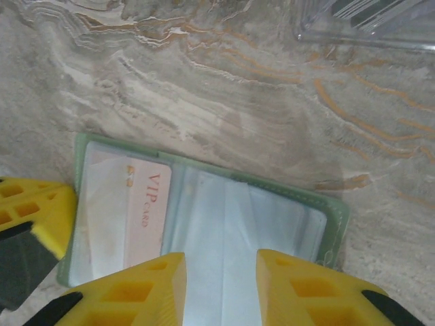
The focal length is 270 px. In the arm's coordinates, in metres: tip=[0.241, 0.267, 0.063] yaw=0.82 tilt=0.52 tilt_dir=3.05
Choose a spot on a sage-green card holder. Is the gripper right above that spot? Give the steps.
Sage-green card holder: pixel (285, 188)
Going straight down, the gripper lands at: (251, 227)
Offset right in the picture ≈ 0.018 m
Offset up in the picture ≈ 0.021 m
Picture right, in the arm's axes = (cos(yaw), sin(yaw)) = (cos(0.82), sin(0.82)) = (0.682, 0.731)
Picture up, in the arm's axes = (-sin(yaw), cos(yaw)) = (-0.731, 0.682)
Move = offset right × picture right + offset up × picture up = 0.018 × (0.682, 0.731) + 0.021 × (-0.731, 0.682) = (-0.003, 0.027) m
Goal = tip + move = (0.241, 0.267) + (-0.003, 0.027) = (0.238, 0.294) m
Length of the move = √((-0.003)² + 0.027²) = 0.027 m
Lined up (within 0.02 m)? 0.027 ≥ 0.02, so no
